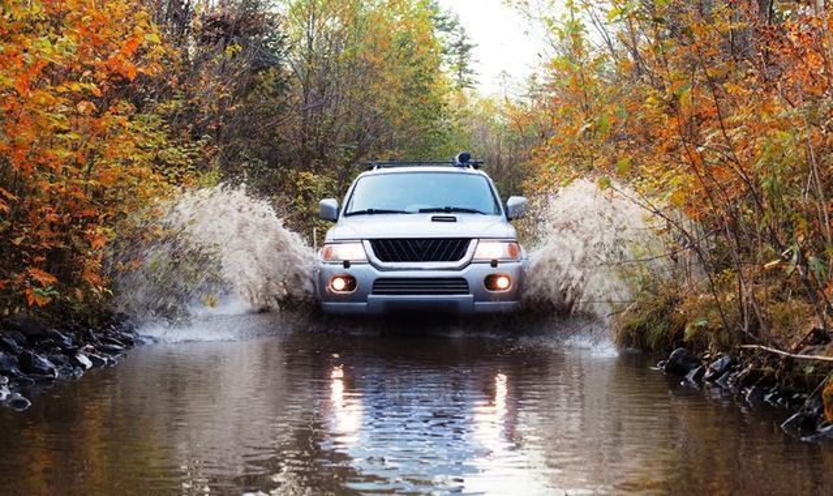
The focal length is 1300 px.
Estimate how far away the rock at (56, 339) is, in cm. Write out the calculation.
Edges: (39, 335), (72, 342)
Physical size: about 31.1 cm
Size in pixels = sqrt((72 - 39)^2 + (342 - 335)^2) = 34 px
Distance from the camera = focal length * physical size / size in pixels = 1300 * 31.1 / 34 = 1189.1 cm
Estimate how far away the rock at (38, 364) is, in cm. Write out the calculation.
Edges: (18, 357), (57, 373)
Physical size: about 34.8 cm
Size in pixels = sqrt((57 - 18)^2 + (373 - 357)^2) = 42 px
Distance from the camera = focal length * physical size / size in pixels = 1300 * 34.8 / 42 = 1077.1 cm
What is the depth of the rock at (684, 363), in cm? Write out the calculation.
Edges: (664, 364), (700, 364)
Physical size: about 30.6 cm
Size in pixels = 700 - 664 = 36 px
Distance from the camera = focal length * physical size / size in pixels = 1300 * 30.6 / 36 = 1105.0 cm
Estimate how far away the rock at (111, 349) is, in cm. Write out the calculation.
Edges: (99, 347), (124, 351)
Physical size: about 24.9 cm
Size in pixels = sqrt((124 - 99)^2 + (351 - 347)^2) = 25 px
Distance from the camera = focal length * physical size / size in pixels = 1300 * 24.9 / 25 = 1294.8 cm
